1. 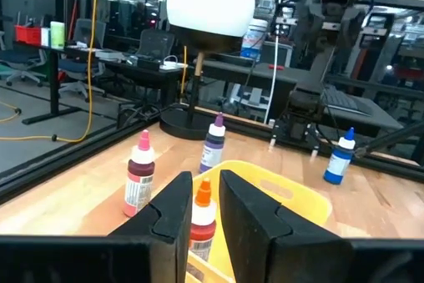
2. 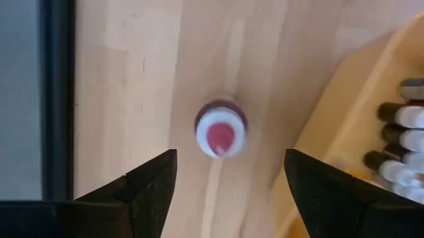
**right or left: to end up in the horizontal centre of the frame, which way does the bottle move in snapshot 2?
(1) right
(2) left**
2

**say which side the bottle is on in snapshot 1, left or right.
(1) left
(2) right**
1

